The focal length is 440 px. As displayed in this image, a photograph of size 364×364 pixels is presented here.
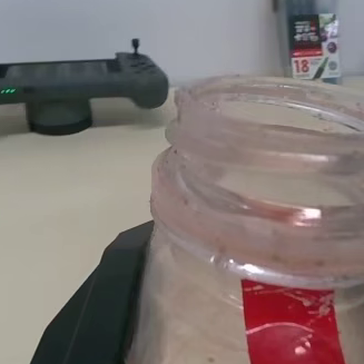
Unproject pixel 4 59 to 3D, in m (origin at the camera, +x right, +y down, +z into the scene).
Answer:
(-0.200, -0.139, 0.521)

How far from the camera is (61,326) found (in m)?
0.07

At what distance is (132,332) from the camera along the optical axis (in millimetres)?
65

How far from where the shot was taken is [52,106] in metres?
0.44

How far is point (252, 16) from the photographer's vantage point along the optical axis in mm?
561

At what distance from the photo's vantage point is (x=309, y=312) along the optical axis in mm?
63

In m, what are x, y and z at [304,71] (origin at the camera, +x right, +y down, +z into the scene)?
(0.148, -0.133, 0.522)

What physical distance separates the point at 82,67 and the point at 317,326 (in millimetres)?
448

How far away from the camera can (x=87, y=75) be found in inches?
17.66

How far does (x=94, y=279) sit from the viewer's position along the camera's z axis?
72 millimetres

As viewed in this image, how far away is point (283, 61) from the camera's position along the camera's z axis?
54.0cm

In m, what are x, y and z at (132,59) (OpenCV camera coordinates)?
(-0.052, -0.130, 0.474)

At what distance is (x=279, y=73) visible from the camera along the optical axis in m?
0.60
